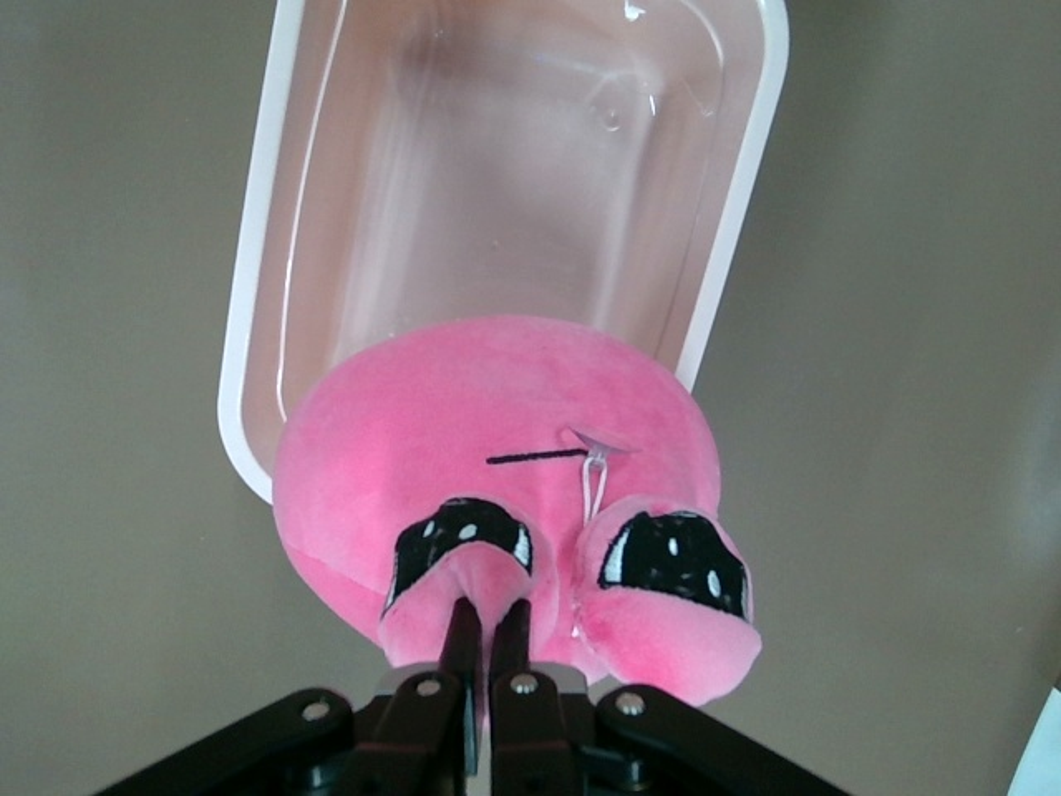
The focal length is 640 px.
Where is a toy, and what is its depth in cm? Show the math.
Pixel: (499, 460)
Endpoints: (275, 466), (717, 523)
Span in the image = sqrt((717 - 275)**2 + (523 - 466)**2) = 446 px
Actual span ~ 14.9 cm
Distance = focal length * actual span / span in the image = 640 * 14.9 / 446 = 21.4 cm
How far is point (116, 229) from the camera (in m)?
0.430
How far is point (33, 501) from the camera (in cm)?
47.1
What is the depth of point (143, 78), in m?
0.407
